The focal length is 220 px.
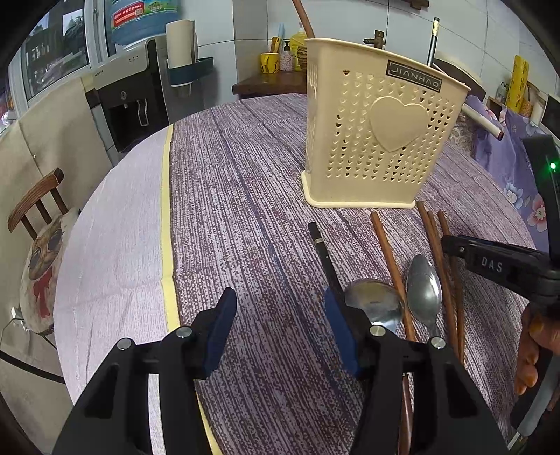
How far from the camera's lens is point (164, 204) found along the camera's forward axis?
0.214 m

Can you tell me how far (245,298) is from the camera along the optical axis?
0.498 feet

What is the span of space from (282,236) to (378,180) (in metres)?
0.107

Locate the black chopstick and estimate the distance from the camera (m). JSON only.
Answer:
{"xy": [324, 252], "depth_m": 0.177}

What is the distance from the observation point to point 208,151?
0.282 meters

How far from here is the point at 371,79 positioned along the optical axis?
0.359ft

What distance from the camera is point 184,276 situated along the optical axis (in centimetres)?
15.9

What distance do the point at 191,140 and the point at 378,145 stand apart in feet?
0.908

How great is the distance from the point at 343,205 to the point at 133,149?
0.371 meters

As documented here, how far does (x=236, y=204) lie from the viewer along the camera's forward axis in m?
0.214

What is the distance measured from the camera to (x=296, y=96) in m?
0.468

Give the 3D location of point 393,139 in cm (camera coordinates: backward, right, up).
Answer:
(-14.8, 9.4, 8.0)

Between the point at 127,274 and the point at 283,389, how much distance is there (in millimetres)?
162

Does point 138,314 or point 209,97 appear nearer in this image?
point 138,314

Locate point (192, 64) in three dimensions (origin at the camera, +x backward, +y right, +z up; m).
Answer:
(-0.460, -0.271, 0.526)

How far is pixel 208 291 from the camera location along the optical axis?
155 mm

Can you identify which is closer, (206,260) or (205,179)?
(206,260)

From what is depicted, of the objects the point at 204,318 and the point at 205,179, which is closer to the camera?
the point at 204,318
